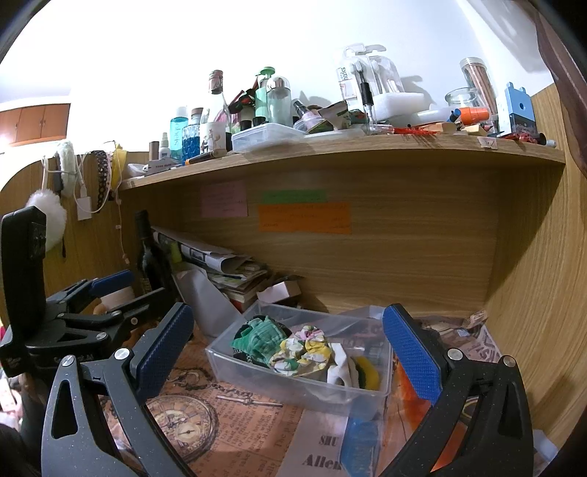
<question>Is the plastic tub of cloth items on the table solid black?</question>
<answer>No, it's clear.</answer>
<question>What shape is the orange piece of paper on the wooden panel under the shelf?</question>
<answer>It is a wide, short rectangle.</answer>
<question>please estimate depth for the surface at [375, 159]
Measure in mm. Format: JSON</question>
<answer>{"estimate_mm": 270}</answer>
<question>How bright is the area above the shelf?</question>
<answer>It is very bright, with the wall there looking almost pure white.</answer>
<question>Estimate how far the spot at [364, 371] lies from the bin at [293, 385] in the physical scene. Measure in mm. Format: JSON</question>
<answer>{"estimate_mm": 115}</answer>
<question>Tell which is farther away: the surface at [146, 221] or the spot at [364, 371]. Format: JSON</question>
<answer>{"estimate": "surface at [146, 221]"}</answer>
